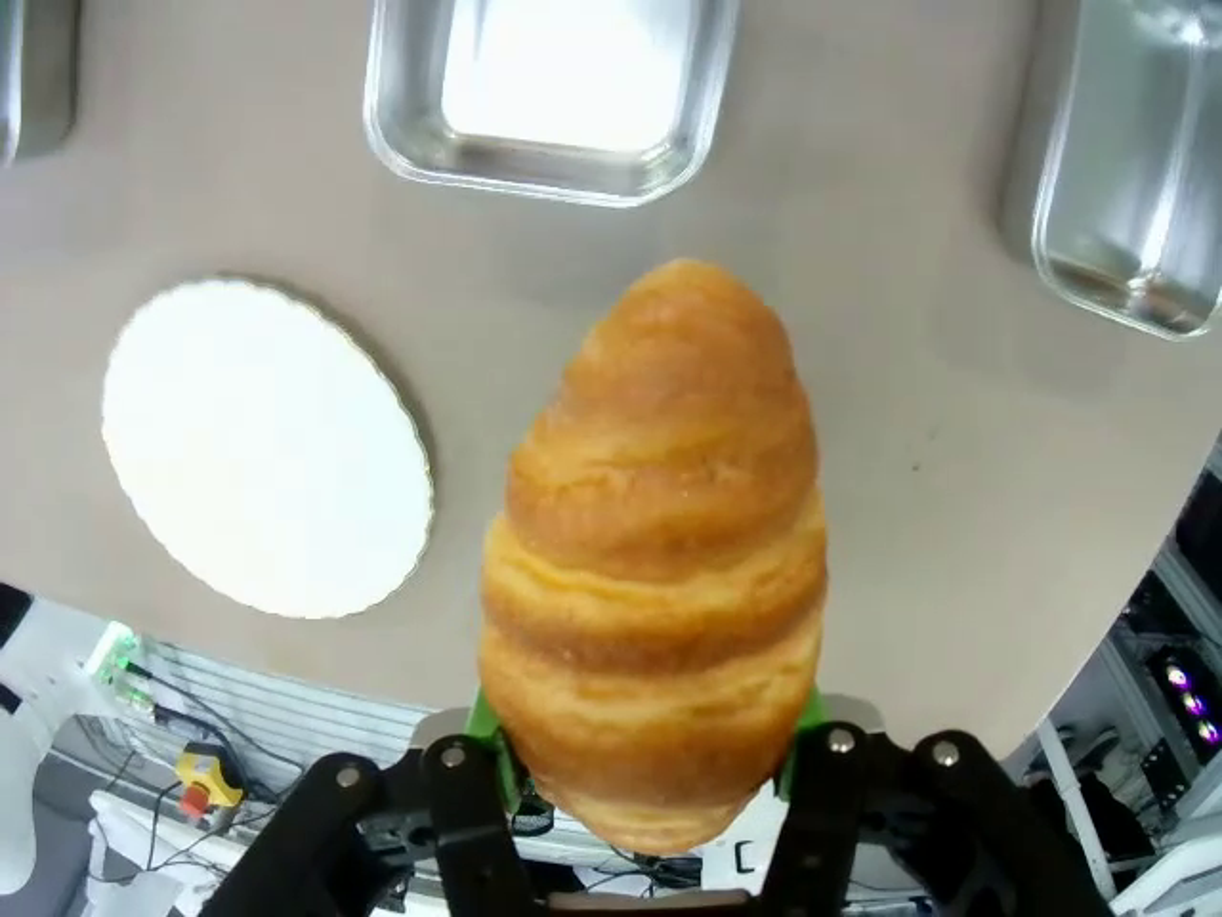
Edge to edge, how wide is the bread? Answer in cm. Roughly is fine.
=> That'd be about 5 centimeters.
Let me know the depth of the bread. Answer in cm. Roughly is fine.
=> 9 centimeters, roughly.
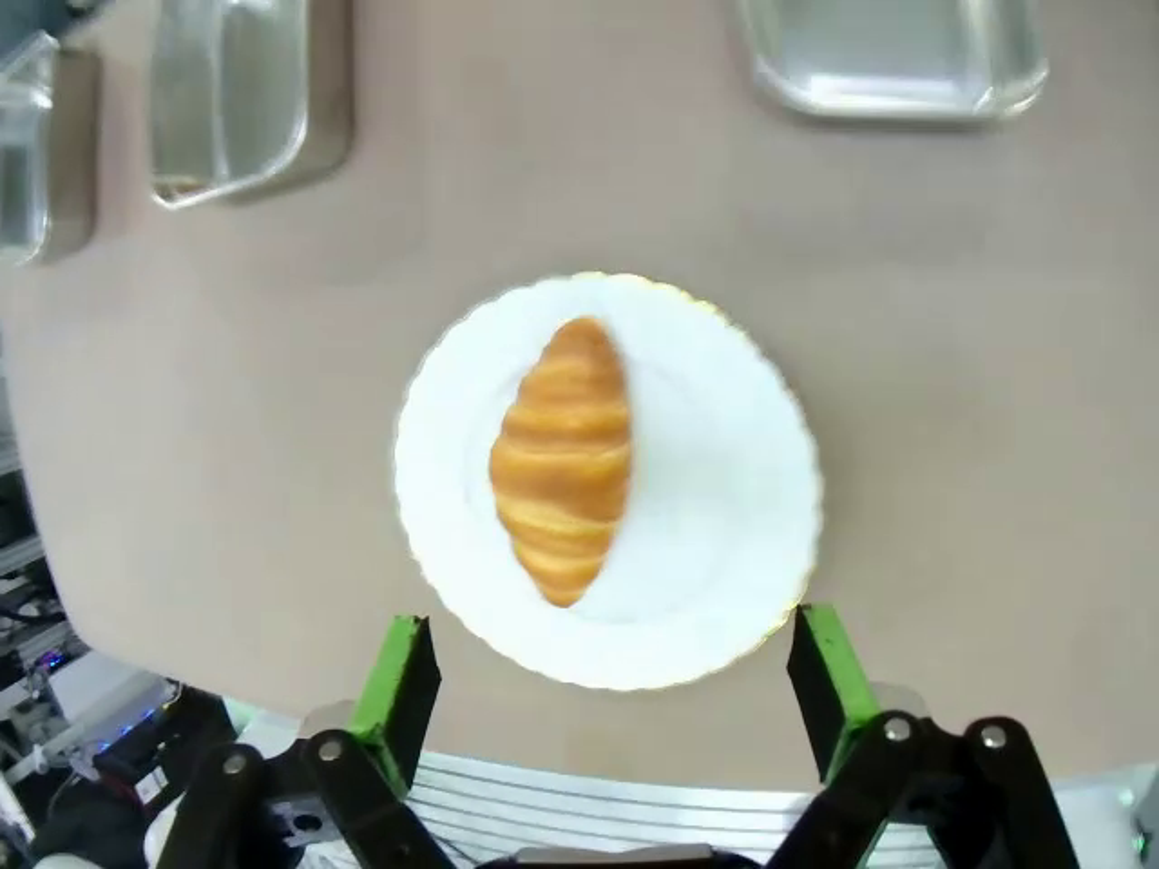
Let me know the depth of the bread. Answer in cm. Roughly is fine.
=> 29 centimeters, roughly.
